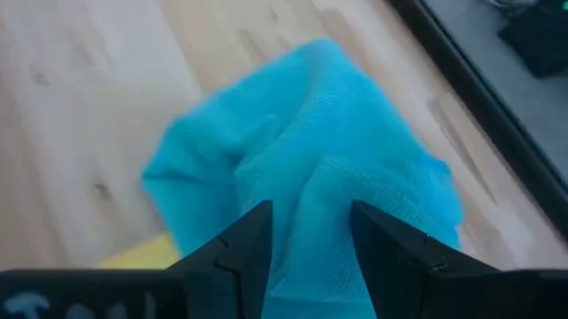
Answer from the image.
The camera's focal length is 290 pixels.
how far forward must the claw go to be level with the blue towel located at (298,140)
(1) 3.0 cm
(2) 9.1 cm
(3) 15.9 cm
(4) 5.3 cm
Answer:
1
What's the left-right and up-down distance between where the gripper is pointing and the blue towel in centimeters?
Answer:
0.5 cm left, 1.8 cm up
